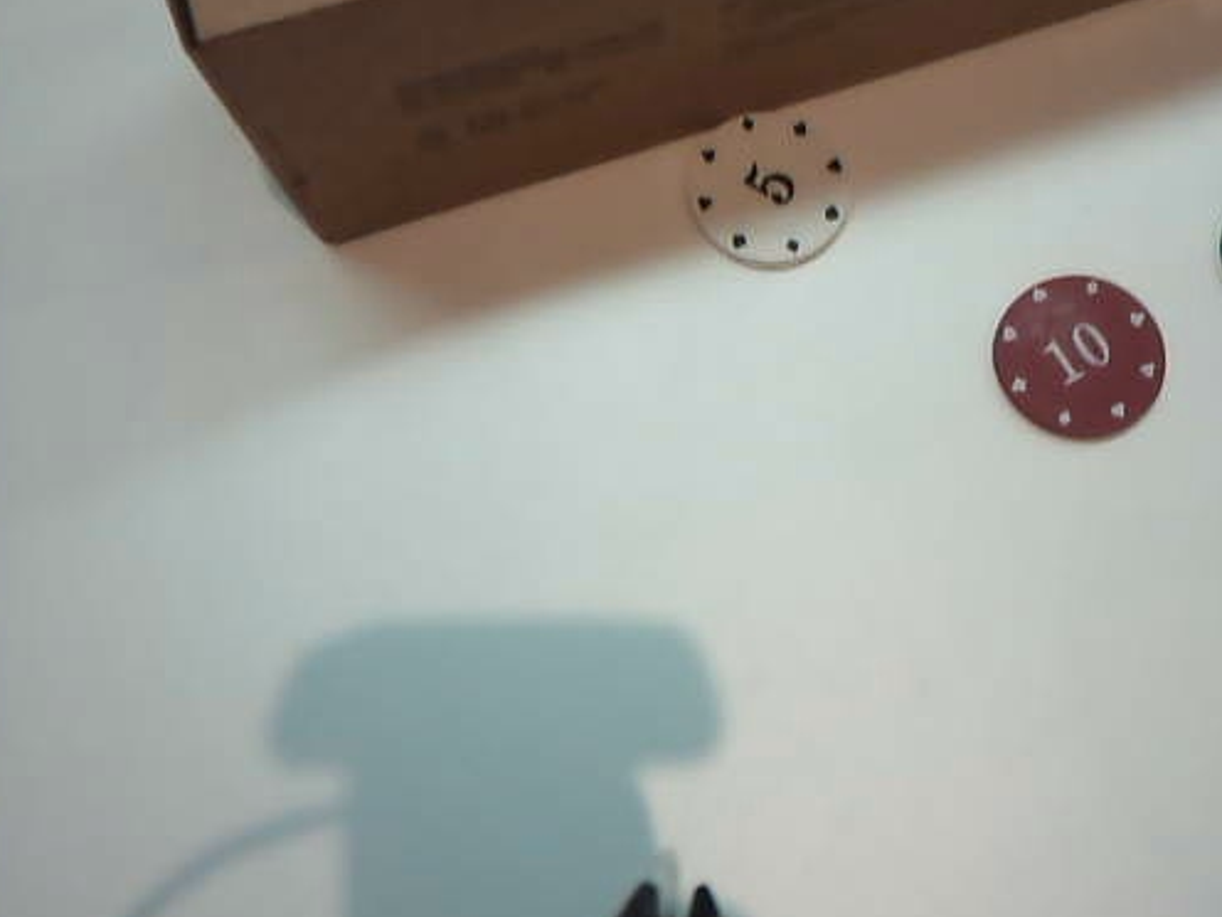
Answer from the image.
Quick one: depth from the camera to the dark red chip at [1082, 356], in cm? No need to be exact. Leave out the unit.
26
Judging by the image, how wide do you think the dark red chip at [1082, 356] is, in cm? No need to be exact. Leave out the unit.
4
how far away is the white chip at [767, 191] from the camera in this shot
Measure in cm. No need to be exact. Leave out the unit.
26
